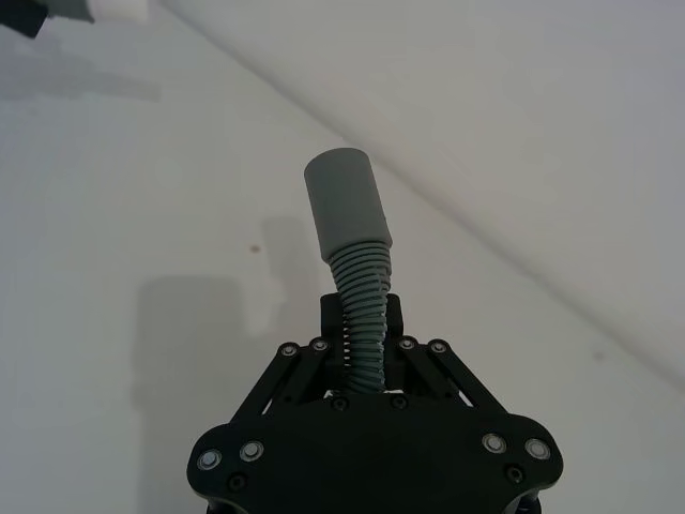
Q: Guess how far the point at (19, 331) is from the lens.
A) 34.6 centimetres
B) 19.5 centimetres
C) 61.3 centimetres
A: B
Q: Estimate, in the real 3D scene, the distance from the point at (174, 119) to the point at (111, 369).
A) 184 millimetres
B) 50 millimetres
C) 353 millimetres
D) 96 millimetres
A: A
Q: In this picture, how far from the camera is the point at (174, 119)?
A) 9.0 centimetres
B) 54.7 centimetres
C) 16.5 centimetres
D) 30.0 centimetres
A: D
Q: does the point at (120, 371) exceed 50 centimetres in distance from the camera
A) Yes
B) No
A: B
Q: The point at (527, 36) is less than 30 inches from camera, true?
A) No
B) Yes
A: B
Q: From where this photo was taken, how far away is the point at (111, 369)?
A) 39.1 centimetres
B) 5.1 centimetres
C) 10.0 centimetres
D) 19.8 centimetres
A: D
